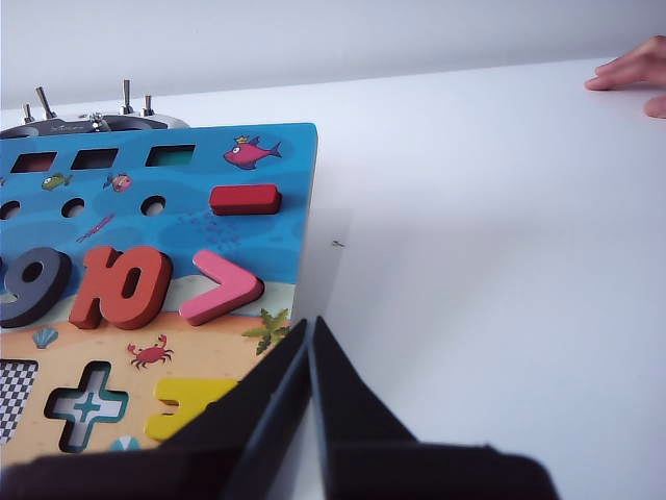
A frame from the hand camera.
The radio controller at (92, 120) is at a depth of 29.9cm.
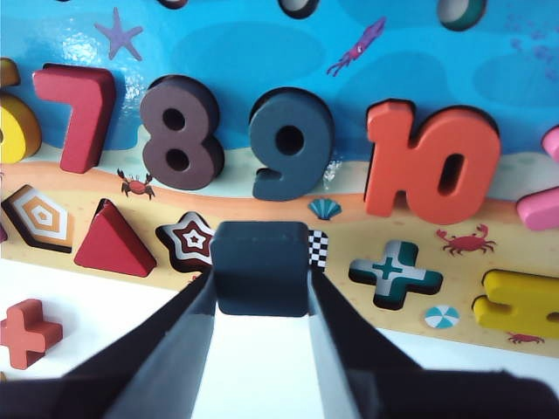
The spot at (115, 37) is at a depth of 13.1cm.
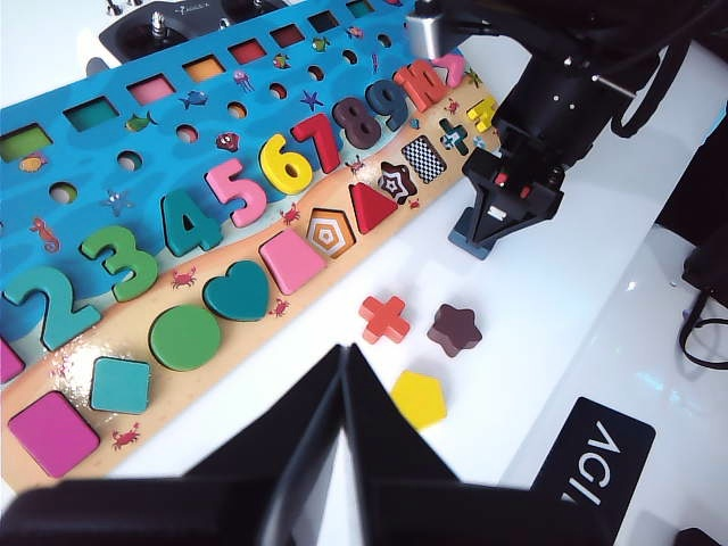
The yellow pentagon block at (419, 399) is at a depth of 34.6cm.
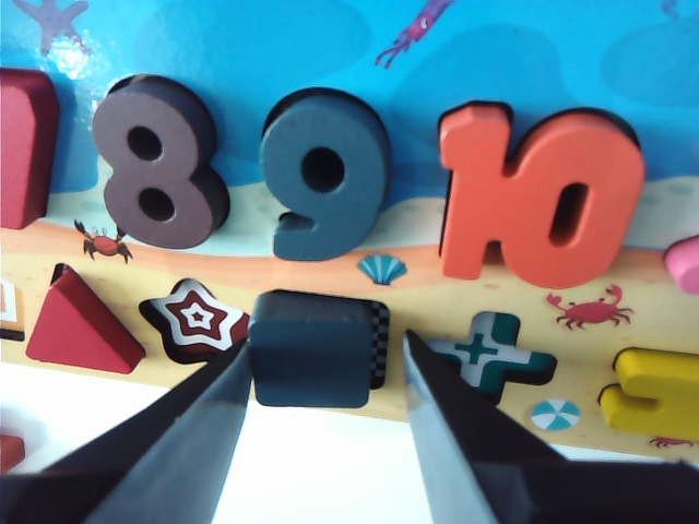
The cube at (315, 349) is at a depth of 12.2cm.
